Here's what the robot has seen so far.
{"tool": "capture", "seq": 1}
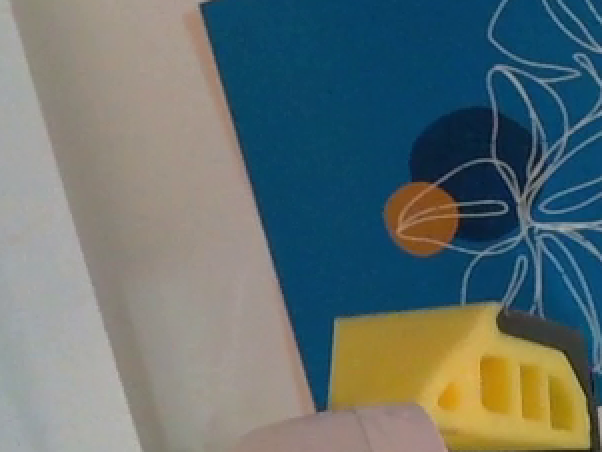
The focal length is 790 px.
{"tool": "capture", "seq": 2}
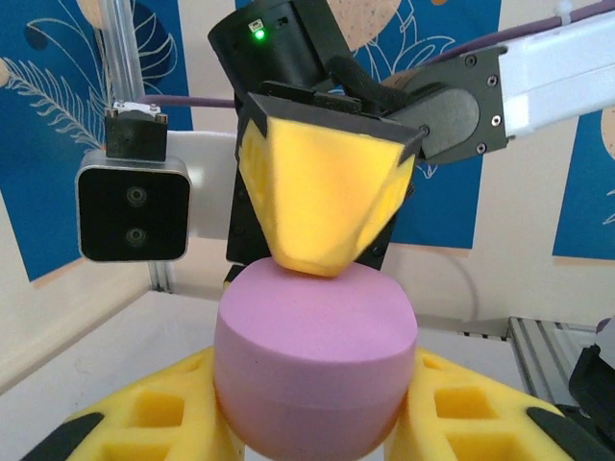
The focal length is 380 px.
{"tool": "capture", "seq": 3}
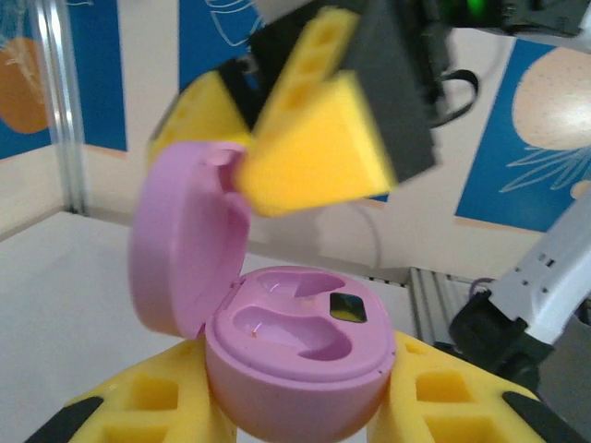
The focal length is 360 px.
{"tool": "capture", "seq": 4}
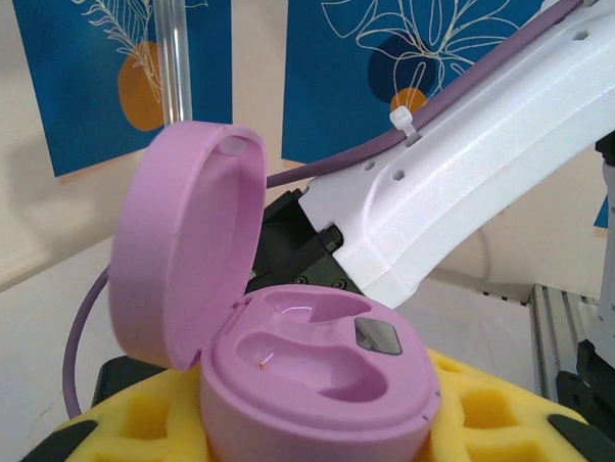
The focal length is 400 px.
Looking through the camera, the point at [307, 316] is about 9.9cm away.
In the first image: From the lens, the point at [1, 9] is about 62.1cm away.
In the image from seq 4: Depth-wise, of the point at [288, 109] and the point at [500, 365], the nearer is the point at [500, 365].
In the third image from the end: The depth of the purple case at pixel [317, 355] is 6.0cm.
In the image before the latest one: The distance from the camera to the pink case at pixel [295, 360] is 6.5cm.
